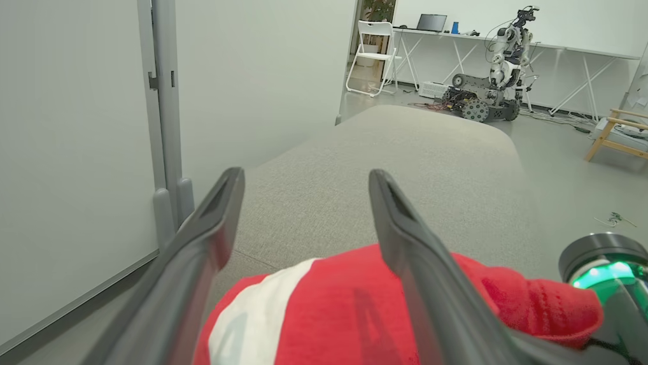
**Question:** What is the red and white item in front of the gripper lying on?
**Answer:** a grey padded bench or seat

**Question:** What's the z-distance of the white folding chair @ 376,55 from the camera, in metres?
**Answer:** 3.59 m

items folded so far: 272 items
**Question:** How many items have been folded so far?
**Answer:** 272 items

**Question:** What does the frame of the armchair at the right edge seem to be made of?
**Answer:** wood

**Question:** Could you check which is nearer to the camera, the clothing @ 329,331 or the wooden armchair @ 634,134?
**Answer:** the clothing

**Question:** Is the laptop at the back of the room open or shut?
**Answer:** open

